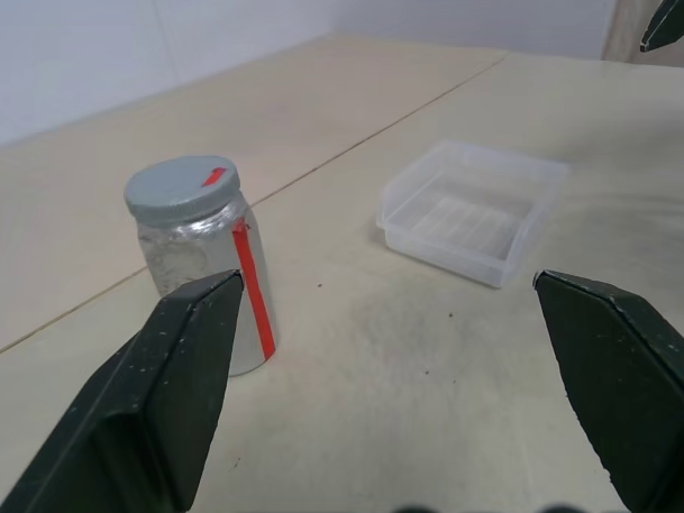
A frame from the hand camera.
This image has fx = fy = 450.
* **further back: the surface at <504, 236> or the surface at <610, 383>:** The surface at <504, 236>.
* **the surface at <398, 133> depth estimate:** 0.483 m.
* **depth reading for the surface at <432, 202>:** 0.363 m.
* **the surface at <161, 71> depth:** 0.702 m.
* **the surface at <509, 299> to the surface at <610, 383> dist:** 0.198 m.
